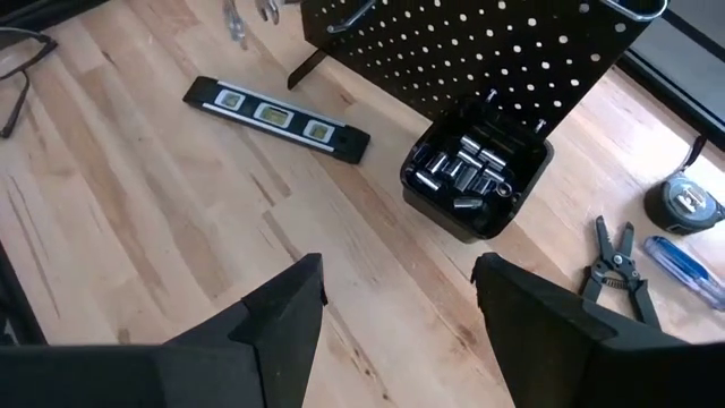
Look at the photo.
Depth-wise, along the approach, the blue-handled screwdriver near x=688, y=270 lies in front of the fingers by 24 centimeters.
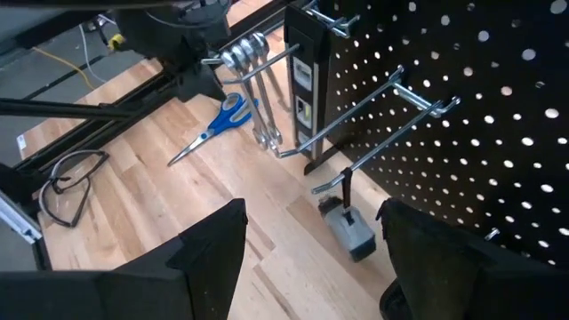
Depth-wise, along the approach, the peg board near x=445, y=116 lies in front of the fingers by 13 centimeters.
